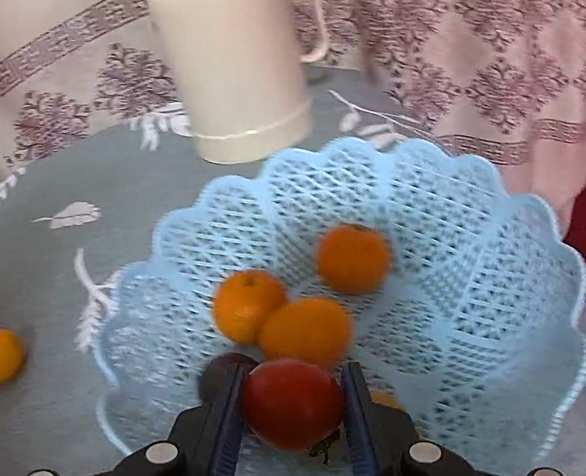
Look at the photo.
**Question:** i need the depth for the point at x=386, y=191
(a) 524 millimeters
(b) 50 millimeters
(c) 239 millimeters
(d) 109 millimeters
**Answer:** (c) 239 millimeters

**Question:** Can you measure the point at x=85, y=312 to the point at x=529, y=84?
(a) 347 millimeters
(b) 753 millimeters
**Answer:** (b) 753 millimeters

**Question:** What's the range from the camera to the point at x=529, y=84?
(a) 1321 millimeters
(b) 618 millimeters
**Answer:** (b) 618 millimeters

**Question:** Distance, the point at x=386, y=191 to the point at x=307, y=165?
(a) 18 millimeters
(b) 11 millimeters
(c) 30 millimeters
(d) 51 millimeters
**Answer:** (d) 51 millimeters

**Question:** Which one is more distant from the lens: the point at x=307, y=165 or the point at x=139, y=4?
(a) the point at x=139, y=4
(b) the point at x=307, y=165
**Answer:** (a) the point at x=139, y=4

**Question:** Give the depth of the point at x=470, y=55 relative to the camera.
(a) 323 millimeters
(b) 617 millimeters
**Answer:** (b) 617 millimeters

